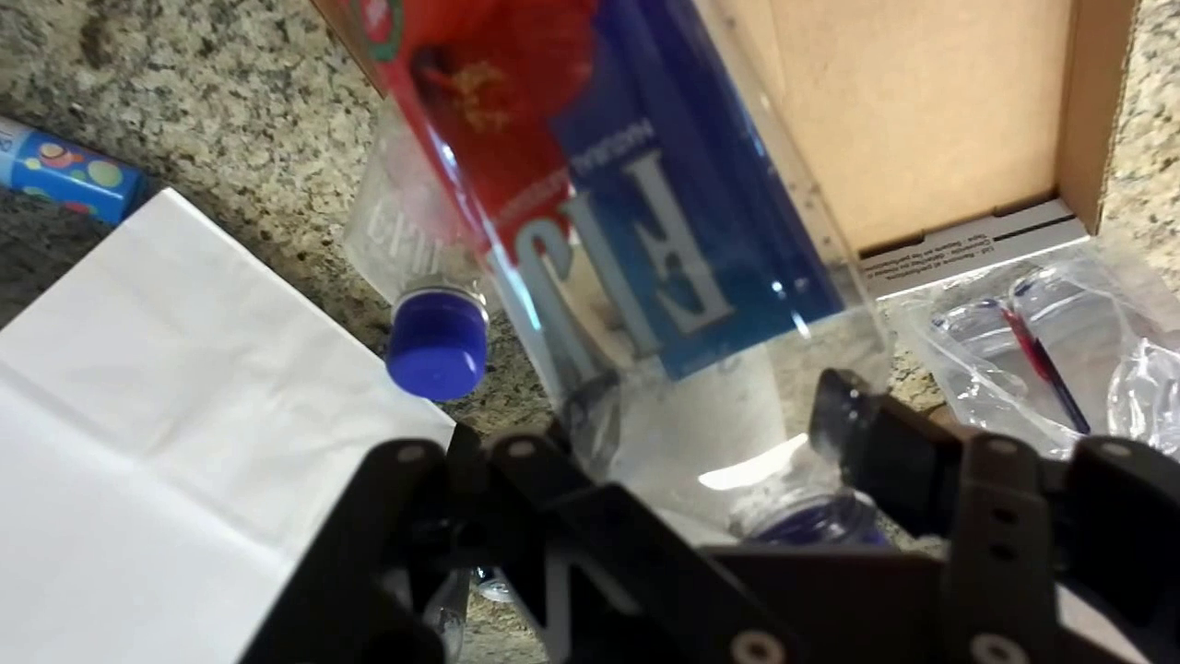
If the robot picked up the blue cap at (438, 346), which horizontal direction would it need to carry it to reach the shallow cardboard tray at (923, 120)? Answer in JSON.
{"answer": "right"}
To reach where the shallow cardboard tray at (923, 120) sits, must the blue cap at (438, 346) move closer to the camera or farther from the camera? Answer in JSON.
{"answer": "farther"}
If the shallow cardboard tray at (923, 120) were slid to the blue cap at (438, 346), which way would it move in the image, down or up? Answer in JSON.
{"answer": "down"}
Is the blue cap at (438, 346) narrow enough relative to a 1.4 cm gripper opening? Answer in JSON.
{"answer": false}
